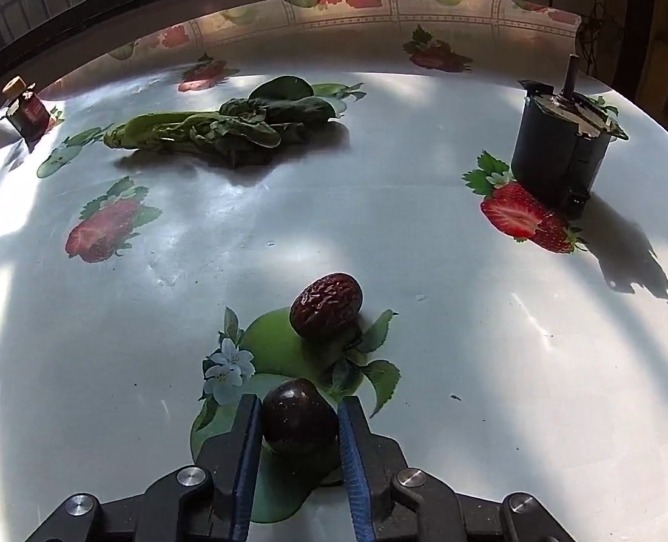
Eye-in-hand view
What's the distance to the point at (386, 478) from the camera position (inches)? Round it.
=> 3 in.
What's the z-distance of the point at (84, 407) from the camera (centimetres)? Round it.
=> 13 cm.
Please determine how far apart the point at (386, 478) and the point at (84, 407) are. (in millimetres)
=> 136 mm.
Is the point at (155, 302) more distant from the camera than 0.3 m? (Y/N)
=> N.
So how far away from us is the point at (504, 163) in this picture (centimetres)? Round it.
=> 23 cm.
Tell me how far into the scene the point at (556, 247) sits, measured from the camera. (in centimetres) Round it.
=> 18 cm.
